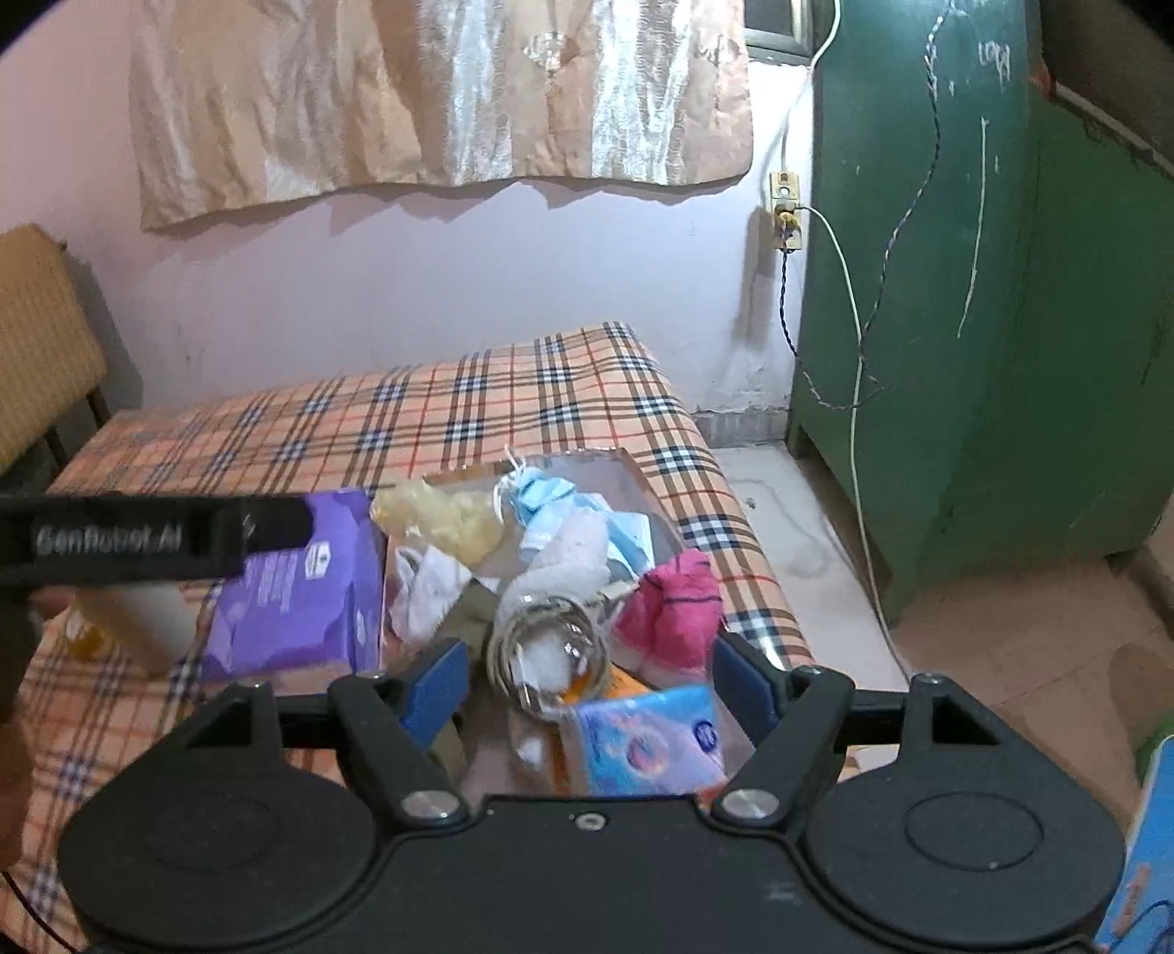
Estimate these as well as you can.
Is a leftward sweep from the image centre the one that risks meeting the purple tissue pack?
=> yes
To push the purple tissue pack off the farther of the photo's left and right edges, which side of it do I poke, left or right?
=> left
